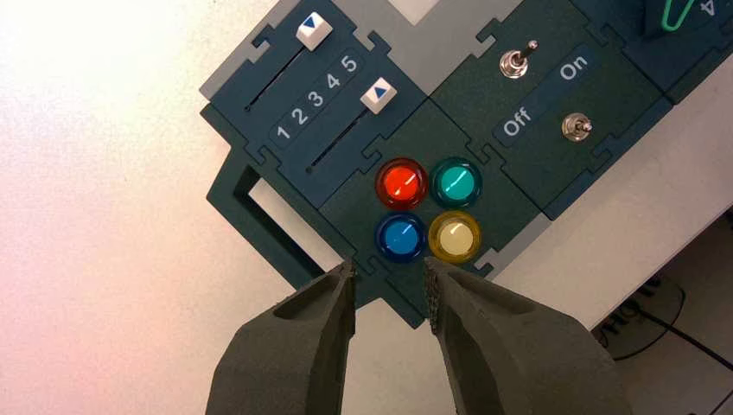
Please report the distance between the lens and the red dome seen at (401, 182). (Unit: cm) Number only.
23
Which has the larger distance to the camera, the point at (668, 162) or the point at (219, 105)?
point at (668, 162)
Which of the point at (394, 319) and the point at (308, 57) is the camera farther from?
point at (394, 319)
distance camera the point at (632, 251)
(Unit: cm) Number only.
31
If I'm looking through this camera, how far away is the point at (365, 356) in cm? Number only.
33
